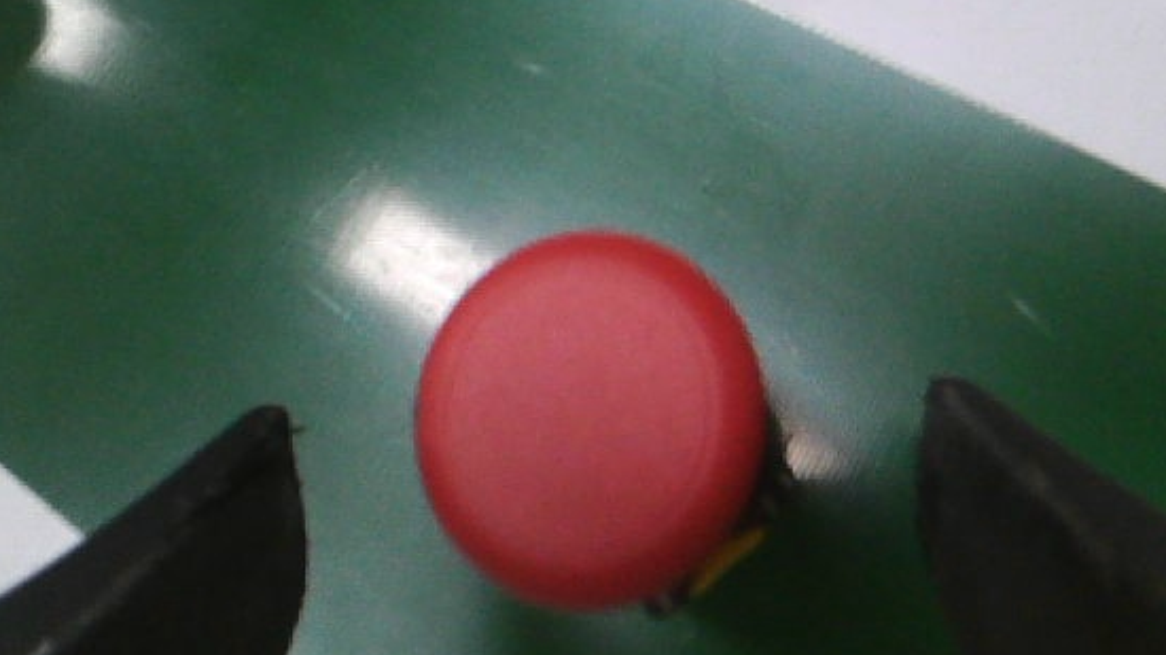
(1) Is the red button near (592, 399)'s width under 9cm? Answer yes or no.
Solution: yes
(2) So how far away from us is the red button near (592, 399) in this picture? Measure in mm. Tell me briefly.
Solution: The red button near (592, 399) is at a depth of 104mm.
